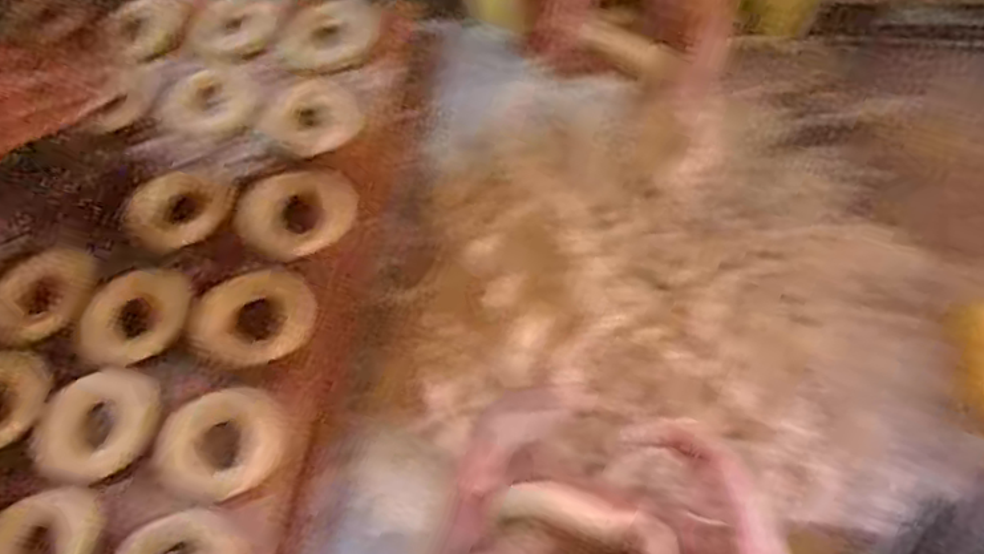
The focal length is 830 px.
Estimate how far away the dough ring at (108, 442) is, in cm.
61.4
